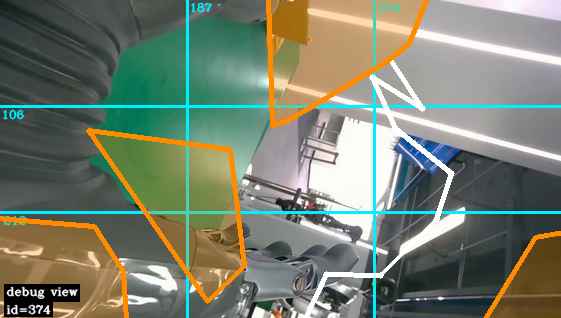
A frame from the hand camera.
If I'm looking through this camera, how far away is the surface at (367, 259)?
It's 1.50 m away.

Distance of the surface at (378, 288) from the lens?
It's 1.75 m away.

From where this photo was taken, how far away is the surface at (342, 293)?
The surface at (342, 293) sits about 1.66 m away.

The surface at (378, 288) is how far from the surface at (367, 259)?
It's about 0.39 m.

